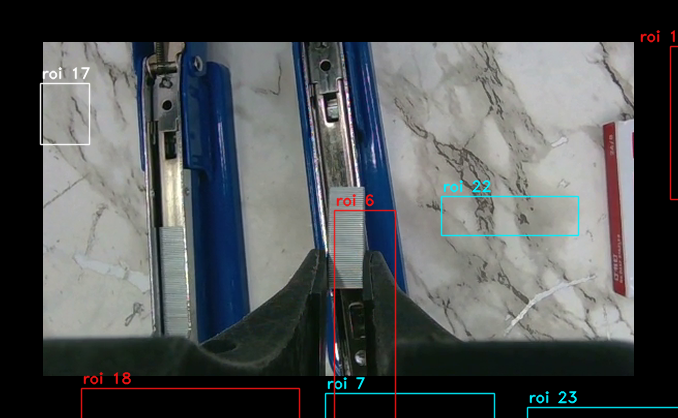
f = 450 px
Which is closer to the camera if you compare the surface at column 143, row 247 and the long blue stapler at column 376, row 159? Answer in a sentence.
The long blue stapler at column 376, row 159 is nearer.

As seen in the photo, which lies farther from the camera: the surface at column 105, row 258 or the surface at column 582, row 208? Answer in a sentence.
That would be the surface at column 105, row 258.

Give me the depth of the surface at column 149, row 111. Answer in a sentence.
The surface at column 149, row 111 sits about 17.8 centimetres away.

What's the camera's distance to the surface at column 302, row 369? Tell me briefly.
Around 8.0 centimetres.

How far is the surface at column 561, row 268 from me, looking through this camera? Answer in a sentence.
I'd estimate 17.8 centimetres.

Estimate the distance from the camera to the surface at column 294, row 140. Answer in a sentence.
It's 19.5 centimetres away.

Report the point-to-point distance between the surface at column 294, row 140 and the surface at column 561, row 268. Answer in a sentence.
I'd say 12.4 centimetres.

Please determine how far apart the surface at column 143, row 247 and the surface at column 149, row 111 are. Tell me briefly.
Close to 6.5 centimetres.

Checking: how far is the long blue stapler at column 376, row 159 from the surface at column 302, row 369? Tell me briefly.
Approximately 10.7 centimetres.

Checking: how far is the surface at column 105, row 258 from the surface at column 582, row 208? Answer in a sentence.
I get 21.0 centimetres.

